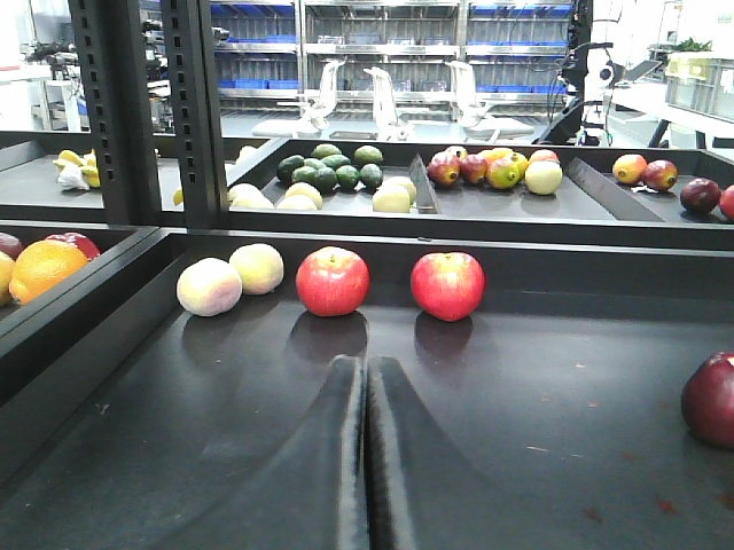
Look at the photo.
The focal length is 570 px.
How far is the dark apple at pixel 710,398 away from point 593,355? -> 176 mm
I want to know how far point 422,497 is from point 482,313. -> 731 mm
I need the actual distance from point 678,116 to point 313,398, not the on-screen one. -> 2247 mm
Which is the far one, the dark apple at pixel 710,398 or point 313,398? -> point 313,398
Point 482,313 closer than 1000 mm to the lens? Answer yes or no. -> yes
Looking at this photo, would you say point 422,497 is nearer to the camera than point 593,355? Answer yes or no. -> yes
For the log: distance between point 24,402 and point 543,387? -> 507 mm
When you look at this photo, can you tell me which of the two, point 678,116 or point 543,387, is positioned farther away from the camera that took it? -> point 678,116
